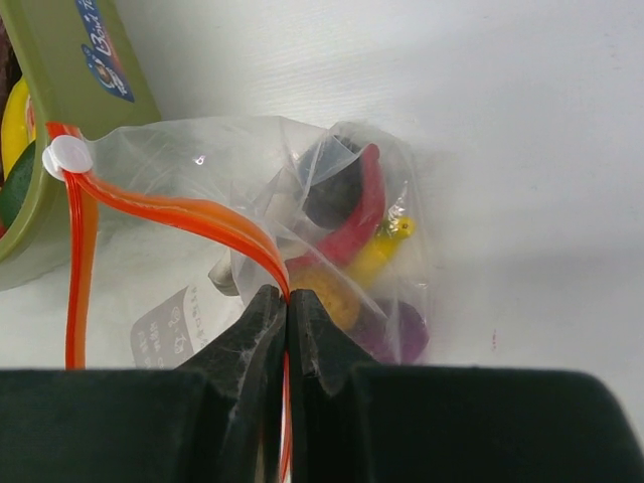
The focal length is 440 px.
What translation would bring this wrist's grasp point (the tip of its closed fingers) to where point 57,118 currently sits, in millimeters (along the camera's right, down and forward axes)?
(-121, -80, 60)

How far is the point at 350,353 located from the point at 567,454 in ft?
0.191

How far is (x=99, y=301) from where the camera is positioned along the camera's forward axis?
37.9cm

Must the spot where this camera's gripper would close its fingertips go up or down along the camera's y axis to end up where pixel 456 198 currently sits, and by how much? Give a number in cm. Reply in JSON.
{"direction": "up", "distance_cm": 5.0}

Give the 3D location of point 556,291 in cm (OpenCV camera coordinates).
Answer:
(16.8, 3.6, 32.0)

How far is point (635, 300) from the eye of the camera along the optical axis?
1.019 ft

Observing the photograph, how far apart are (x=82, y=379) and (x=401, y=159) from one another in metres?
0.319

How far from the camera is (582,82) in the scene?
0.307 metres

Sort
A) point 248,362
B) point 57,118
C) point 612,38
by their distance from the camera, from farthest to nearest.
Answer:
point 612,38
point 57,118
point 248,362

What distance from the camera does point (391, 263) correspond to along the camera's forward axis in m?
0.334

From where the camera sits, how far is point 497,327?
1.085ft

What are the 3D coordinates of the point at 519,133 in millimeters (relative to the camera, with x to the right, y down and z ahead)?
(141, -77, 317)

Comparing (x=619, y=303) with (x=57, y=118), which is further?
(x=619, y=303)

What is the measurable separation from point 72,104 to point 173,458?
0.831 ft

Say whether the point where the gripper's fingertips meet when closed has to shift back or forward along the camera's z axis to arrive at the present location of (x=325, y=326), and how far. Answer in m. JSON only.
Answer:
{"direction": "back", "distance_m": 0.045}

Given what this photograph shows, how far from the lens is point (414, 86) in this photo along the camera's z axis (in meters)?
0.329

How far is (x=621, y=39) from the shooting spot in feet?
0.987

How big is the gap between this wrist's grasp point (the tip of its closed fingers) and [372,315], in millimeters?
189

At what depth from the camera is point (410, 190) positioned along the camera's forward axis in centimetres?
33.3

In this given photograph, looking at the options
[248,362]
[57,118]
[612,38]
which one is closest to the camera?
[248,362]

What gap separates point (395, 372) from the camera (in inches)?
1.40

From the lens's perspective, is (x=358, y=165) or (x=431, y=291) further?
(x=431, y=291)

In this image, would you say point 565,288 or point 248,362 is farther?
point 565,288

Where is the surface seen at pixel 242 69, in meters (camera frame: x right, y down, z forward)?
(-0.067, -0.143, 0.355)

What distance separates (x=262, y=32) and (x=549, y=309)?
30.7cm

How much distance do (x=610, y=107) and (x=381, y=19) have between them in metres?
0.171
